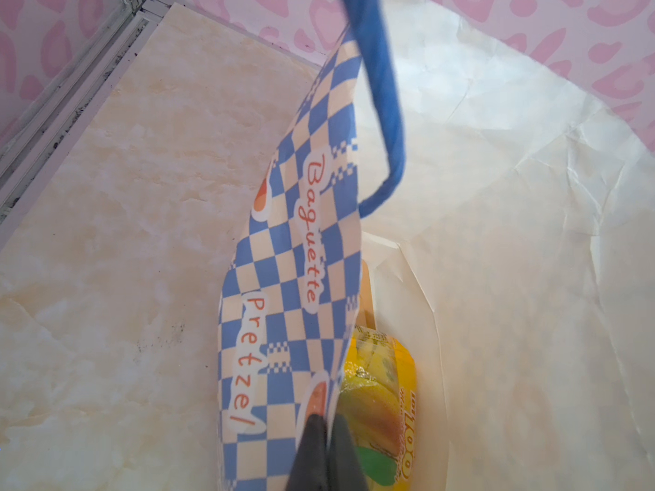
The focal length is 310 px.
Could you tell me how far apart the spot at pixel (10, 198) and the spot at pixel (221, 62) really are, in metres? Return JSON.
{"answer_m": 0.30}

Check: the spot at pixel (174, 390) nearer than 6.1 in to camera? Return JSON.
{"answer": false}

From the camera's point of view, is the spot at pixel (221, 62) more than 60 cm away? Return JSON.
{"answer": false}

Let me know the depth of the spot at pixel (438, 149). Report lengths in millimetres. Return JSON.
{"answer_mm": 210}

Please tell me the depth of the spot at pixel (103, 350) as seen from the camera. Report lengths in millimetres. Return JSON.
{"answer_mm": 277}

